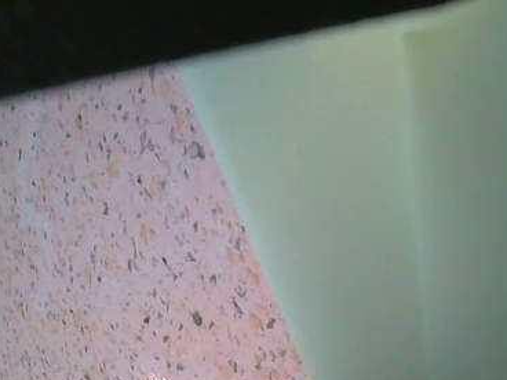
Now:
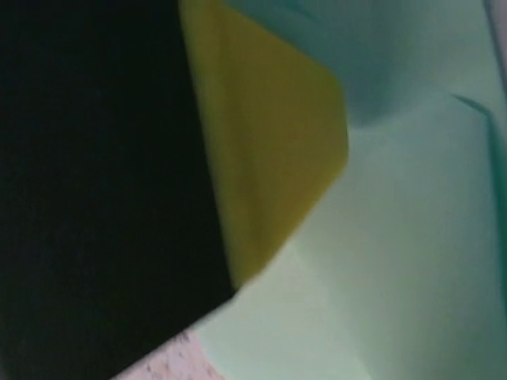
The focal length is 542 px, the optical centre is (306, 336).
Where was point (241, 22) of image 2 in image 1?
moved
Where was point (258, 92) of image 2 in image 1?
out of view
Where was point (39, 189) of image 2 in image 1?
out of view
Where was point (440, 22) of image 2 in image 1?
out of view
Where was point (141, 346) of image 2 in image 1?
moved
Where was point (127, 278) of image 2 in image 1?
out of view
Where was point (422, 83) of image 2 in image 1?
out of view
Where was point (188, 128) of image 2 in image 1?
out of view
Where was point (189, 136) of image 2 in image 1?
out of view
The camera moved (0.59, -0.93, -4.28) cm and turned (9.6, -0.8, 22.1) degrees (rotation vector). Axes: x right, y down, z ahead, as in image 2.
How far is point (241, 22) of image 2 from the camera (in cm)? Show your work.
Match in image 1: it moved, so can't triangulate
Depth by eye ≈ 6.3 cm
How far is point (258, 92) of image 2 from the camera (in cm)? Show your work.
Match in image 1: out of view, so can't triangulate
Depth by eye ≈ 6.7 cm
